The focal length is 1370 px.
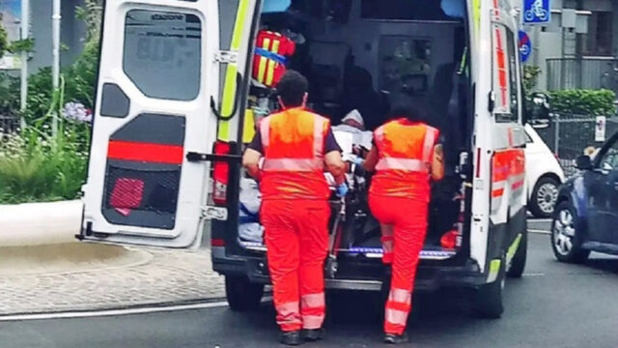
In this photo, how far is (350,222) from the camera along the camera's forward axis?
9.88 m

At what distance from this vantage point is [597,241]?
1329 centimetres

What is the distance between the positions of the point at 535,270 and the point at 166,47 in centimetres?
563

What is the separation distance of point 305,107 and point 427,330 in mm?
1860

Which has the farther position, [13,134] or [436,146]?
[13,134]

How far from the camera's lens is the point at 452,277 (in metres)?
9.20

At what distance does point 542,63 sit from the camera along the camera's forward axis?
3098 cm

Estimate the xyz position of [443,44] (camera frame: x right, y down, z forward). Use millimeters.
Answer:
(1144, -1095, 11680)

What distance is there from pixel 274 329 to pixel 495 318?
1.75 meters

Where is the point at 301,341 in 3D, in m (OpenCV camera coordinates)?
(-0.05, 1.12, 9.21)

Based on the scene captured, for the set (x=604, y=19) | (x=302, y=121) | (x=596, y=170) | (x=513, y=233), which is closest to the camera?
(x=302, y=121)

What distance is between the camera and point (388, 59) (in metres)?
11.9

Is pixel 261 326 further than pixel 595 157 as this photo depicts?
No

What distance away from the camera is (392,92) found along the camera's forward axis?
11.7 meters

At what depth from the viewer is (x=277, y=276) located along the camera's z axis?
29.8ft

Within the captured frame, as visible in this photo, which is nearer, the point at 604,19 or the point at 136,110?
the point at 136,110

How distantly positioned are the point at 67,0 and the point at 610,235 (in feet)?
40.9

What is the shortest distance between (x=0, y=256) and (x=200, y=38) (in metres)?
3.52

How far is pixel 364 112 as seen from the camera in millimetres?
11531

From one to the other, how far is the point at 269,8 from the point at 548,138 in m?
15.0

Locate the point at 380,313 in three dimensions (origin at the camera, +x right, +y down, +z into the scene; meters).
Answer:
(0.55, 1.07, 10.58)

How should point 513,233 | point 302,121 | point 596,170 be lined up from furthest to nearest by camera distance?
point 596,170 → point 513,233 → point 302,121

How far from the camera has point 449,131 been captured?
35.3 ft
